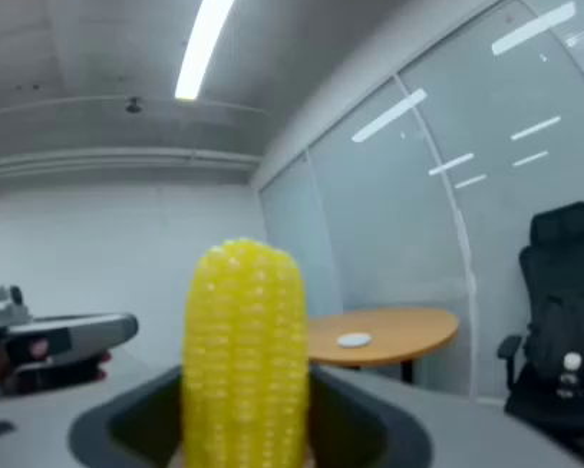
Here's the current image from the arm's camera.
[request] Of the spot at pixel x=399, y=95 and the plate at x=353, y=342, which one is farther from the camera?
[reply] The spot at pixel x=399, y=95.
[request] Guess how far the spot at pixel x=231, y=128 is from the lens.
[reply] Around 3.17 m.
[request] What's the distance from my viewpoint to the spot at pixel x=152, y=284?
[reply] Around 2.16 m.
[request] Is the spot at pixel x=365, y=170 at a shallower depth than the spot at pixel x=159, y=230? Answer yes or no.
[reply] Yes.
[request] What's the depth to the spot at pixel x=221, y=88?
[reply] Around 2.53 m.
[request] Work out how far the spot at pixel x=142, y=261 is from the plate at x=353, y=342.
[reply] Around 2.43 m.
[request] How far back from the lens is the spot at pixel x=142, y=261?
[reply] Around 2.17 m.
